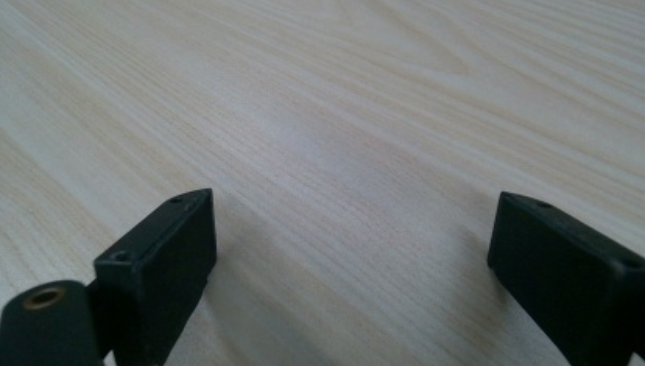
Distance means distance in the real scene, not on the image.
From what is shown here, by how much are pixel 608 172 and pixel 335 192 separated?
3.76 inches

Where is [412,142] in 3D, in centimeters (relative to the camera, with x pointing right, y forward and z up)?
(3.2, 12.3, 1.5)

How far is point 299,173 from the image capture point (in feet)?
0.380

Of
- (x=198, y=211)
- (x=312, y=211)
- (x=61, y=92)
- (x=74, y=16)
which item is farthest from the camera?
(x=74, y=16)

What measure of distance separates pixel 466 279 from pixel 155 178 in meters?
0.105

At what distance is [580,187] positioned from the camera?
11.5 cm

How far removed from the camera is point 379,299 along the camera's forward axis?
96mm

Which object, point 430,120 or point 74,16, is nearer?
point 430,120

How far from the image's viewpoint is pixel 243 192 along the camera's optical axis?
0.112 metres

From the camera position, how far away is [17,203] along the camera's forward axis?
4.29 inches

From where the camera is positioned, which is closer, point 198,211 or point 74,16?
point 198,211

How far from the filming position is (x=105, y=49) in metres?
0.145

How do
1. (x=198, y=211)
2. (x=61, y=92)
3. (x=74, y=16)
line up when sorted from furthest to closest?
1. (x=74, y=16)
2. (x=61, y=92)
3. (x=198, y=211)

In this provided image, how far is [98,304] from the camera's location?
57mm

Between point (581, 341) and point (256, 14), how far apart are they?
16.3 cm

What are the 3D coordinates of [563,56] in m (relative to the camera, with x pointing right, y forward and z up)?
(0.104, 0.146, 0.055)

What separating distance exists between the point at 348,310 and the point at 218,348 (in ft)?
0.119

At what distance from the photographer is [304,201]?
0.363 ft

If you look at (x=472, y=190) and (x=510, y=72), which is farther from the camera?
(x=510, y=72)

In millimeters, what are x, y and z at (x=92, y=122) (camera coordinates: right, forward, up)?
(-86, 125, 23)

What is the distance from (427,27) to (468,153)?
0.228 feet

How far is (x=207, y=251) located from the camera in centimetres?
8.1

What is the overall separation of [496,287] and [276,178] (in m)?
0.075
